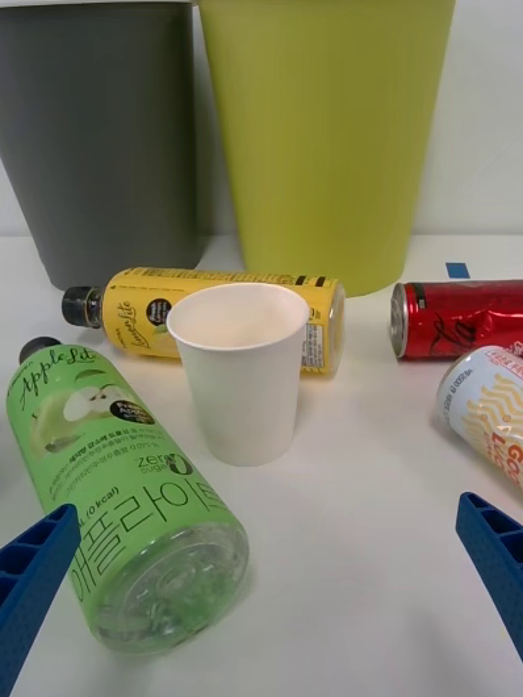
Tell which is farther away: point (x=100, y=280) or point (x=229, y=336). point (x=100, y=280)
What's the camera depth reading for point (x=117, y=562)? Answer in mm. ~167 mm
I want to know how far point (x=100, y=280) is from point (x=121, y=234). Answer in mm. ~51 mm
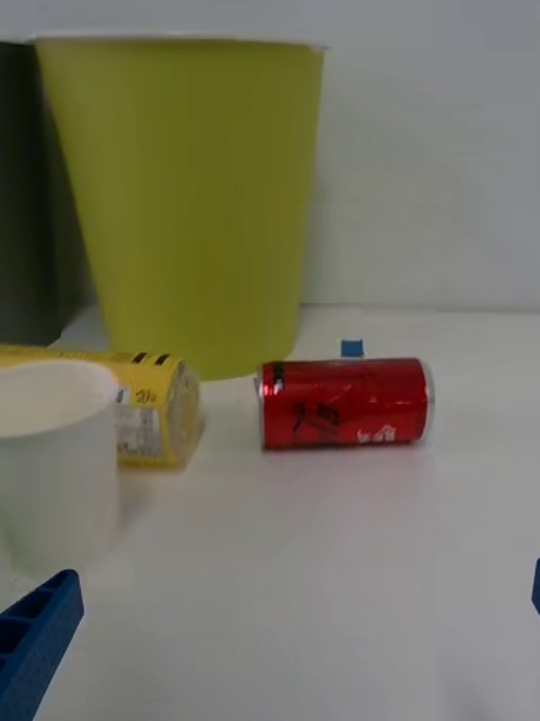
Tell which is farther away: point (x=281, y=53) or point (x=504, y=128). point (x=504, y=128)
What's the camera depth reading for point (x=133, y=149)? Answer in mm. ~399 mm
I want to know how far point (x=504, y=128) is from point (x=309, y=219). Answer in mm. ~192 mm
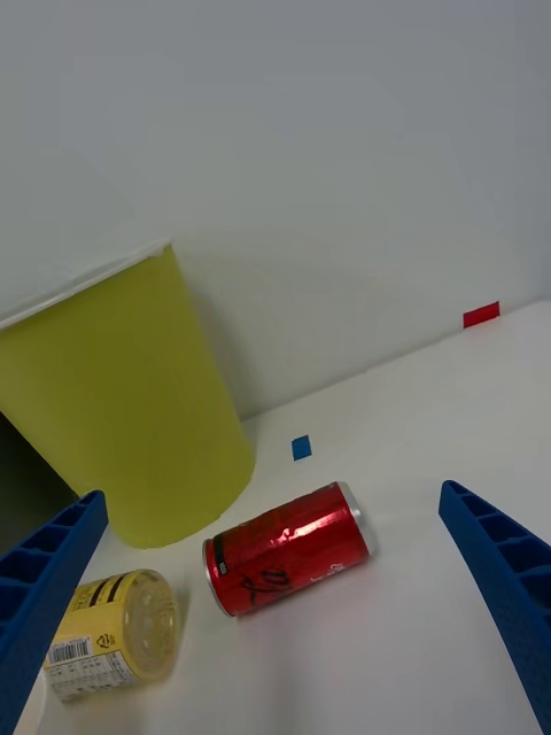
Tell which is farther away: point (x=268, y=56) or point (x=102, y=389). point (x=268, y=56)
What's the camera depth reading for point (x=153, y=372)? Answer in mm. ~347 mm
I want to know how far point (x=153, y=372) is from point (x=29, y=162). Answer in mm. ~260 mm
